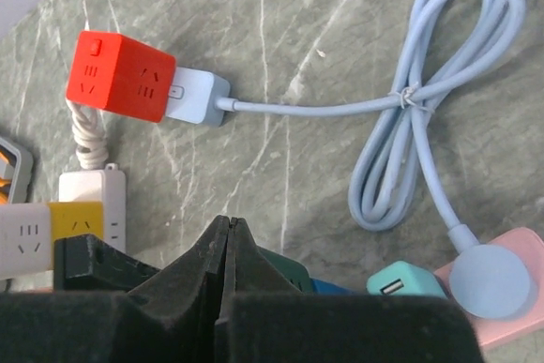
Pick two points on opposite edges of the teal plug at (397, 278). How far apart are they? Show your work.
Physical size ≈ 3.4 cm
Opposite edges: (371, 277), (437, 280)
Size in pixels = √((437 − 371)² + (280 − 277)²) = 66 px
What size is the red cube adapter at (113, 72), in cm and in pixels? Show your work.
Physical size ≈ 8.1 cm
Opposite edges: (72, 62), (170, 86)
Size in pixels = √((170 − 72)² + (86 − 62)²) = 101 px
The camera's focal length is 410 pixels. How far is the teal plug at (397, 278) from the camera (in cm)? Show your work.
Depth = focal length × physical size ÷ size in pixels = 410 × 3.4 ÷ 66 = 21.1 cm
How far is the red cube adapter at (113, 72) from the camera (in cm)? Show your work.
Depth = focal length × physical size ÷ size in pixels = 410 × 8.1 ÷ 101 = 32.9 cm
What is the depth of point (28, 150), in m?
0.539
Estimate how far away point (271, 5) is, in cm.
33.3
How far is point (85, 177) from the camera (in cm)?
41.3
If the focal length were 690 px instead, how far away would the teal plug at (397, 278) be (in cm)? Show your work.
Depth = focal length × physical size ÷ size in pixels = 690 × 3.4 ÷ 66 = 35.5 cm
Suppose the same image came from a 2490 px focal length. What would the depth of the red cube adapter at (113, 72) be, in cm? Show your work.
Depth = focal length × physical size ÷ size in pixels = 2490 × 8.1 ÷ 101 = 199.7 cm
